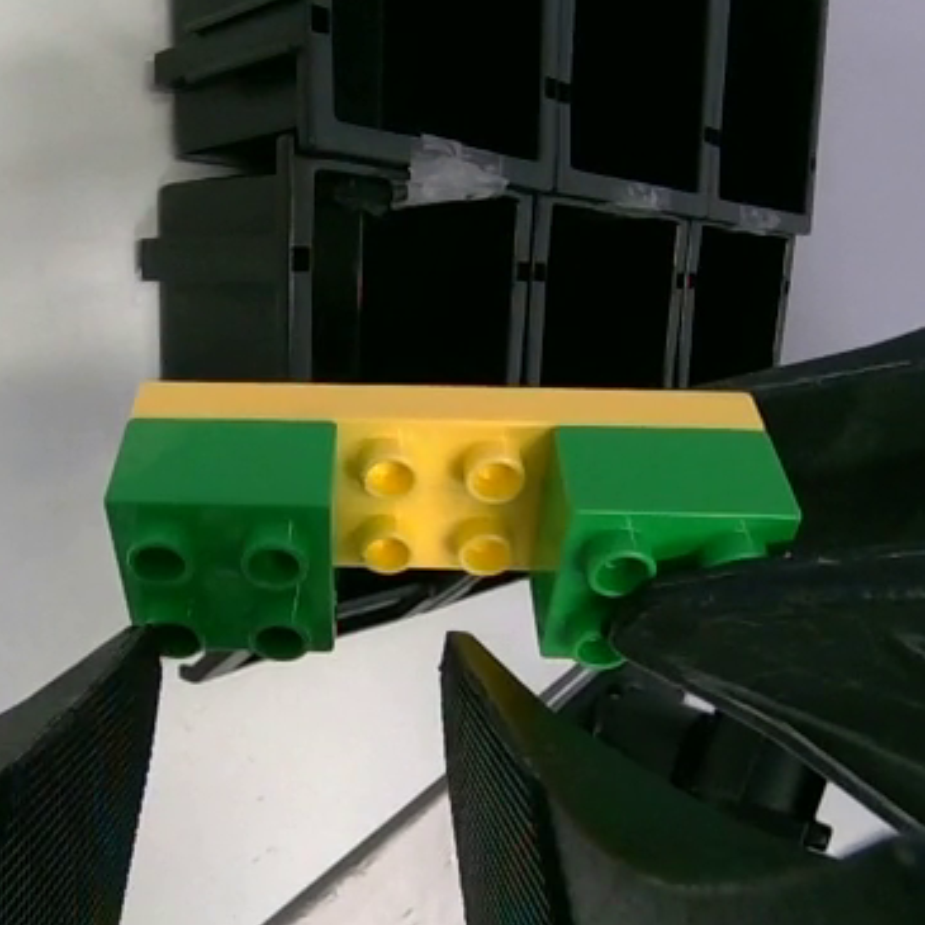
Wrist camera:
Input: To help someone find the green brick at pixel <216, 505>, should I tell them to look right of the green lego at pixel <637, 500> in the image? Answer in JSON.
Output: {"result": "no"}
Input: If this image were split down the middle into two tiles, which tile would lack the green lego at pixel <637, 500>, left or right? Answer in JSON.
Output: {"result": "left"}
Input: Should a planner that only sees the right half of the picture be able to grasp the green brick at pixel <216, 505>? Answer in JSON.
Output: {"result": "no"}
